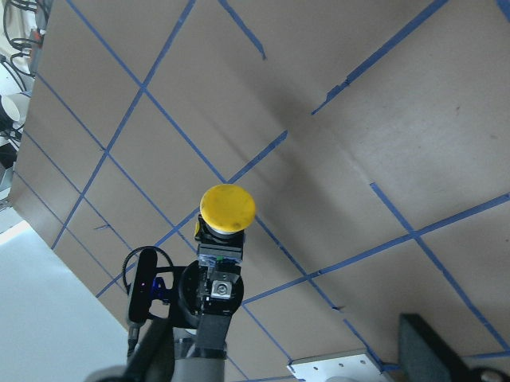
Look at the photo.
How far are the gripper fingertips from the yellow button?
Distance from the fingertips to the yellow button: 12.2 inches.

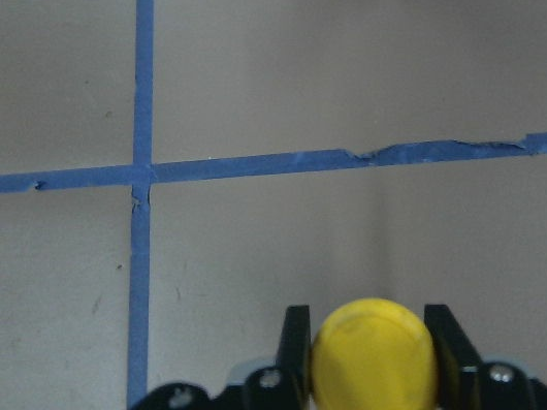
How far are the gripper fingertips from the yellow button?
Distance from the fingertips to the yellow button: 0.8 inches.

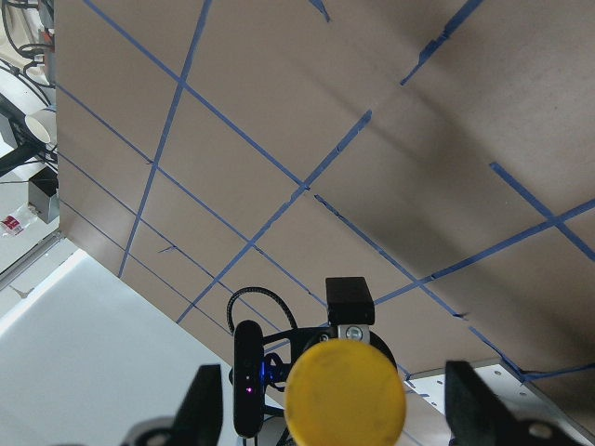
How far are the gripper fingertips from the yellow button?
Distance from the fingertips to the yellow button: 0.4 inches.

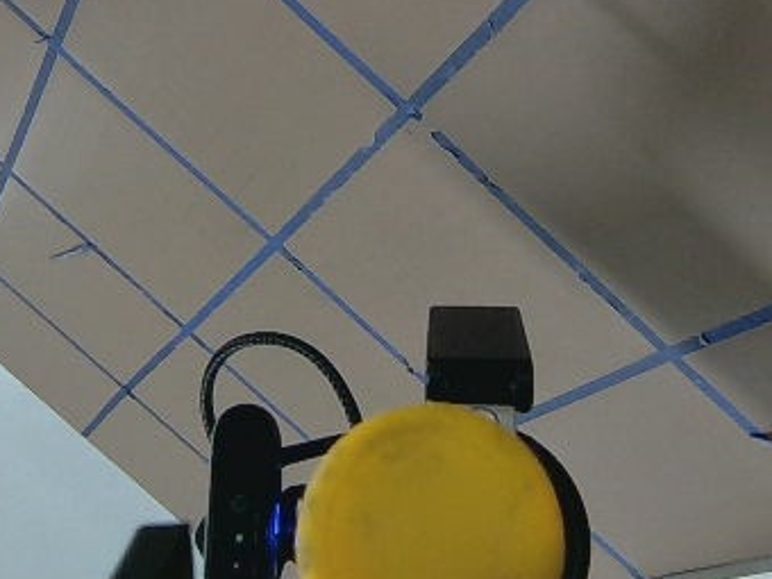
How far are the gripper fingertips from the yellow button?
Distance from the fingertips to the yellow button: 0.6 inches.

